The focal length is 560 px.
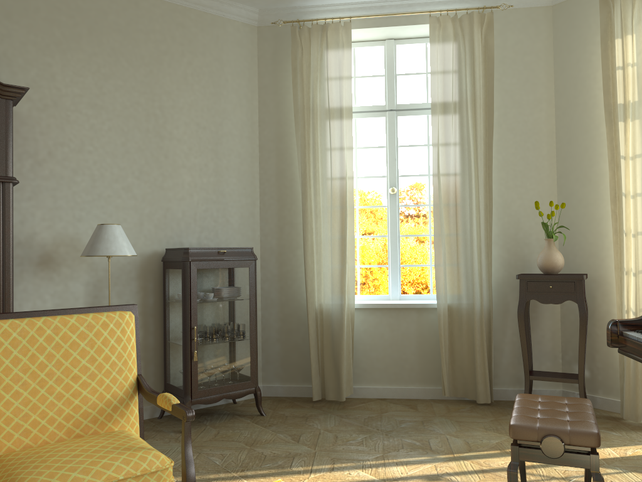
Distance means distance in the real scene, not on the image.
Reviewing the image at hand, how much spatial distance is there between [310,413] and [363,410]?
1.49 ft

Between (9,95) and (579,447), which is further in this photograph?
(9,95)

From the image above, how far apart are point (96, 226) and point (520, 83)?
3.75m

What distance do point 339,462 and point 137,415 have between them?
1.47 meters

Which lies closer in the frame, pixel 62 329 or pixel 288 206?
pixel 62 329

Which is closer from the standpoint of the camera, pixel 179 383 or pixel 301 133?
pixel 179 383

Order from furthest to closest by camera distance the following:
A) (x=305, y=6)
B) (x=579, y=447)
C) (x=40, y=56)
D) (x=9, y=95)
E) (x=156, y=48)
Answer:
1. (x=305, y=6)
2. (x=156, y=48)
3. (x=40, y=56)
4. (x=9, y=95)
5. (x=579, y=447)

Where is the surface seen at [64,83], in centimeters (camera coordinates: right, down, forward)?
(-195, -119, 423)

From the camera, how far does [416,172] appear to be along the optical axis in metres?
5.38

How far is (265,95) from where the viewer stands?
17.3 feet

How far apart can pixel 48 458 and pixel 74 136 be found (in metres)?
2.88

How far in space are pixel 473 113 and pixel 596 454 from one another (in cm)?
324

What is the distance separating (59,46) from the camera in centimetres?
421

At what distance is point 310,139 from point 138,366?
9.75 feet

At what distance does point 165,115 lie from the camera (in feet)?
15.4

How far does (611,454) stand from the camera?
357 centimetres

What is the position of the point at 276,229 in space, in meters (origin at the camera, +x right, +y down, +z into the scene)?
(-0.42, -0.11, 5.22)

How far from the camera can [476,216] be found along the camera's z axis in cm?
484

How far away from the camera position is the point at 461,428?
13.6ft

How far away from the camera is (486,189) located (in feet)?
15.9

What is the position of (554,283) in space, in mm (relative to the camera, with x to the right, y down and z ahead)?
(1867, 338, 4444)

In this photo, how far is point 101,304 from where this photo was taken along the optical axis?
171 inches

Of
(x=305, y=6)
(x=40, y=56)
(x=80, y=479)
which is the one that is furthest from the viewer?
(x=305, y=6)
